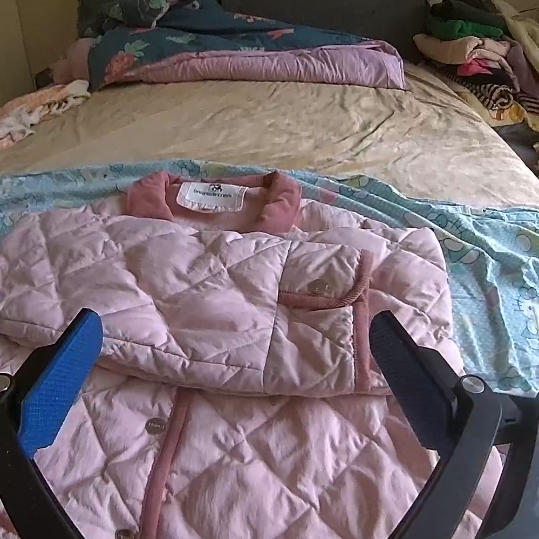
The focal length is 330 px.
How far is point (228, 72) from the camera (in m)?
1.057
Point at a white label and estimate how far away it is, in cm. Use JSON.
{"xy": [206, 197], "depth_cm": 44.6}
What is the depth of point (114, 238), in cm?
32.8
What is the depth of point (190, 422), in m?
0.218
